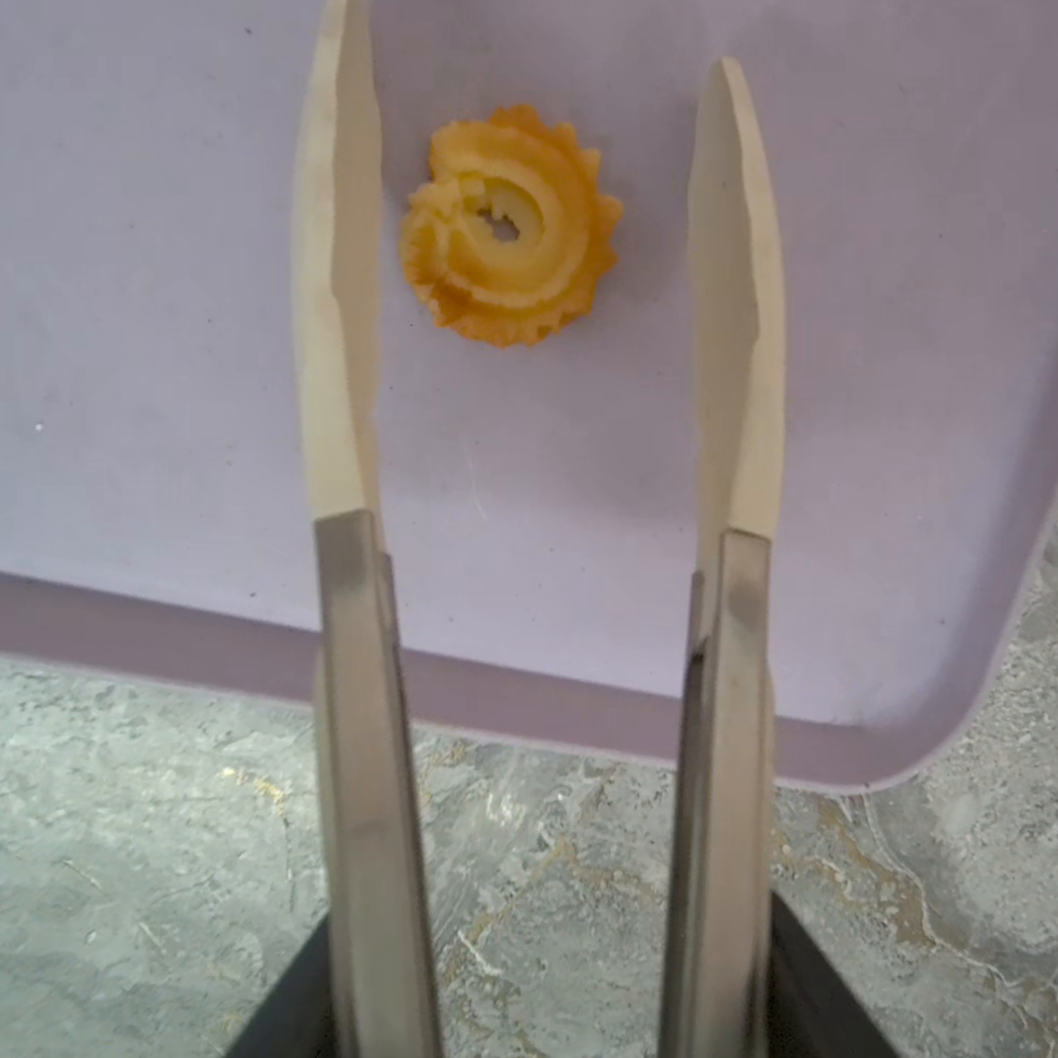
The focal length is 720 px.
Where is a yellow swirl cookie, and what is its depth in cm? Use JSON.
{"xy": [514, 168], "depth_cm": 13.2}
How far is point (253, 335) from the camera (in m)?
0.140
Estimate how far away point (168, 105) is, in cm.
12.8
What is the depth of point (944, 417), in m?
0.171
